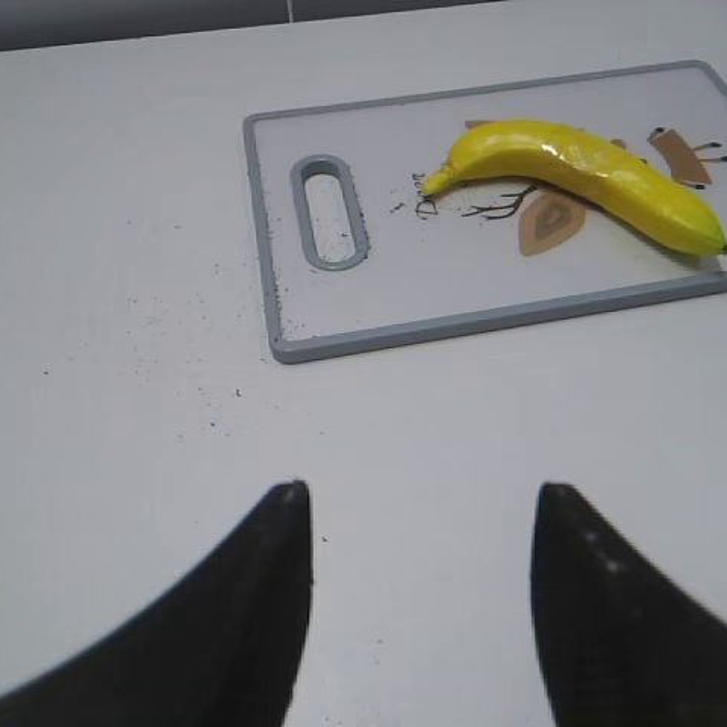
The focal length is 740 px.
Q: How far should the end effector advance along its axis to be level with the banana, in millimeters? Roughly is fine. Reply in plain English.
A: The along-axis distance from the fingertips to the banana works out to 374 millimeters.
Q: Must the end effector translate rightward to align with the banana?
A: yep
Q: What vertical offset, in the gripper frame, lies between the banana and the gripper's approach axis, in millimeters? Roughly is fine. Reply in plain English.
A: Seen from the wrist camera, the banana sits off the gripper axis vertically, at 19 millimeters up.
